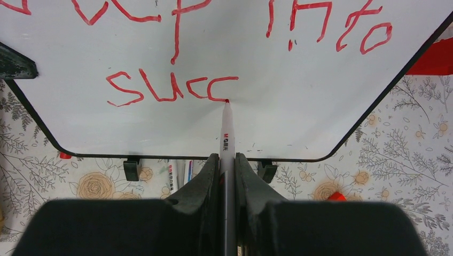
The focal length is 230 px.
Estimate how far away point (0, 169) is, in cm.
25.0
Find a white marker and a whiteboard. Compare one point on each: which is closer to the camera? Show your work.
White marker: at (228, 244), depth ≈ 8.6 cm
Whiteboard: at (301, 79), depth ≈ 18.1 cm
Comparison: 8.6 < 18.1
Closer: white marker
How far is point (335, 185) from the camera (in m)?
0.307
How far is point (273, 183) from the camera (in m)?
0.295
